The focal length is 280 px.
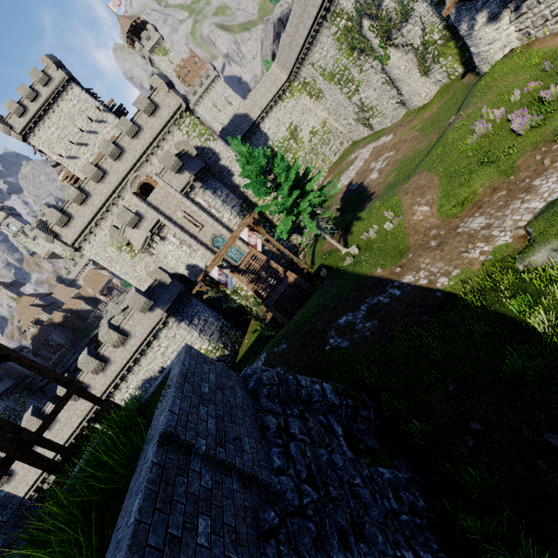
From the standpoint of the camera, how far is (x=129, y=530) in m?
2.78

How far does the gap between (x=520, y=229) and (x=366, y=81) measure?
98.2 ft

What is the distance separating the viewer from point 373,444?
7.58 meters

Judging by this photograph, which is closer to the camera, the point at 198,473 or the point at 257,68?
the point at 198,473

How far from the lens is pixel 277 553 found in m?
3.59

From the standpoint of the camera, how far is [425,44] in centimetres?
2447

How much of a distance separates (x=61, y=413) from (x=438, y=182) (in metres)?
35.3

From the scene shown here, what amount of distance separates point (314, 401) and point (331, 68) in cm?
3929

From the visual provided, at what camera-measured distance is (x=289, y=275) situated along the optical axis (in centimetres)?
2134

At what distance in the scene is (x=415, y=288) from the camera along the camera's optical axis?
504 inches

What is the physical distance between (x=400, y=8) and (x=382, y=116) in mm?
12507

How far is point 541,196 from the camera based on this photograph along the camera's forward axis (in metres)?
11.1

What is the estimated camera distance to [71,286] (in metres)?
79.2

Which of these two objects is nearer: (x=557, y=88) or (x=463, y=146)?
(x=557, y=88)

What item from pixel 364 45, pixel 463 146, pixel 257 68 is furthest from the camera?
pixel 257 68

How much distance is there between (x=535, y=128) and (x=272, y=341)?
1726 centimetres

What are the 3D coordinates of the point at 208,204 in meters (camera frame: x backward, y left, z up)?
(-29.73, 7.48, 7.94)

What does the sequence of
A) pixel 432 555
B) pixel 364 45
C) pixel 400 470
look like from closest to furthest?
pixel 432 555 < pixel 400 470 < pixel 364 45

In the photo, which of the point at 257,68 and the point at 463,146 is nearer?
the point at 463,146

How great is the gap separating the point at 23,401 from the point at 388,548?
62569 millimetres

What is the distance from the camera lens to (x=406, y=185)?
19266 millimetres

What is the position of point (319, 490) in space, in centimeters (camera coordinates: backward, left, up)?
(-499, -73, -378)

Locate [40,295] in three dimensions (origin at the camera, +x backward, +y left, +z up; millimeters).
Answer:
(-69688, 59561, -4029)
